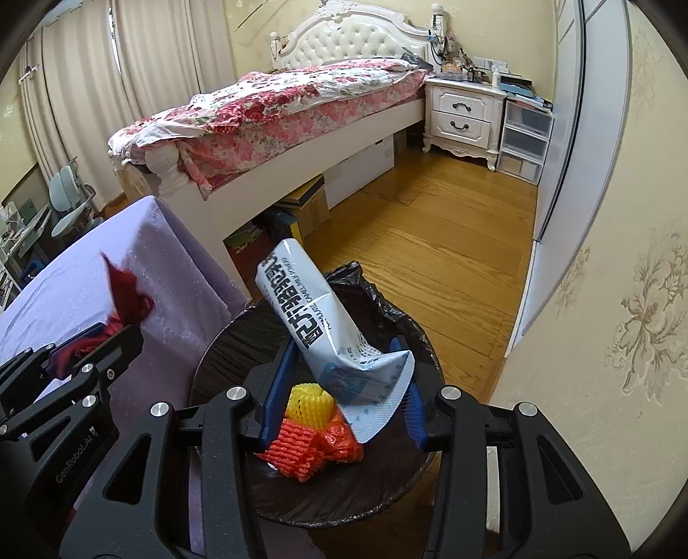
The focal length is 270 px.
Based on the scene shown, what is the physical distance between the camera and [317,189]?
104.6 centimetres

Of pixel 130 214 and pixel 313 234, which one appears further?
pixel 313 234

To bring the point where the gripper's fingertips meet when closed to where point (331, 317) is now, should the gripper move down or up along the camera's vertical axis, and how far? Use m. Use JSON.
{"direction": "up", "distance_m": 0.020}

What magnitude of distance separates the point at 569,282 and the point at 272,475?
509mm

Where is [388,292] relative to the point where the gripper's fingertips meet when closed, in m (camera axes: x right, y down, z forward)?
(0.145, 0.014, 0.766)

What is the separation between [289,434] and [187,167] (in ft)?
2.123

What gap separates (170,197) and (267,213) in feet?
1.547

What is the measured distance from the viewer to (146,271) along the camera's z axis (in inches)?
9.22

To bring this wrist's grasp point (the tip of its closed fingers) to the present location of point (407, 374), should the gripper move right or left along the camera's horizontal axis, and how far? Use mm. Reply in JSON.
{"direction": "right", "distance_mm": 21}

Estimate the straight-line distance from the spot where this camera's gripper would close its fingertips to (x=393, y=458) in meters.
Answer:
0.164

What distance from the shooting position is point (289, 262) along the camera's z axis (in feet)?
0.398

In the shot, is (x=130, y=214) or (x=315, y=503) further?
(x=130, y=214)

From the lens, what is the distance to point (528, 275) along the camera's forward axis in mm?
852

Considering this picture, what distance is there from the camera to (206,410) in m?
0.064

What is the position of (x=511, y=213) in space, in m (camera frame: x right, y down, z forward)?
(0.854, -0.327, 1.139)

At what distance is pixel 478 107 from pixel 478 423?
1756mm

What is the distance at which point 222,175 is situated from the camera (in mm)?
684

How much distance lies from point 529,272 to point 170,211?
1126 mm

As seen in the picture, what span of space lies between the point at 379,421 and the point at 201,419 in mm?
63

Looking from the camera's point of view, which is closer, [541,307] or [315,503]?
[315,503]

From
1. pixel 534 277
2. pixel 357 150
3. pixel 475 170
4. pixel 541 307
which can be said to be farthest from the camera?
pixel 475 170

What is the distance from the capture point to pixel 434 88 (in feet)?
4.238

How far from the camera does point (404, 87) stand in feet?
3.876

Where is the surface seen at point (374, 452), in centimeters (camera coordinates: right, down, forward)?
(3.1, 18.4, 23.5)

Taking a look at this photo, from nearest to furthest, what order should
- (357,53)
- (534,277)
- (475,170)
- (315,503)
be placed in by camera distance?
(315,503)
(534,277)
(475,170)
(357,53)

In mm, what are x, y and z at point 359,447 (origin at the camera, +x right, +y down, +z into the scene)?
(15, 179, 239)

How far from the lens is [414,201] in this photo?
1.256m
